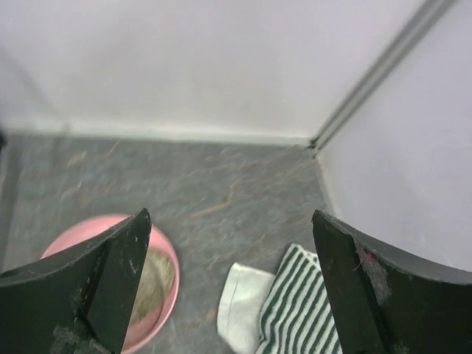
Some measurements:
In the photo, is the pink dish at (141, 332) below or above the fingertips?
below
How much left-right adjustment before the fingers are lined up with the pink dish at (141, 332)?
13 centimeters to the left
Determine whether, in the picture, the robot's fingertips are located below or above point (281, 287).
above
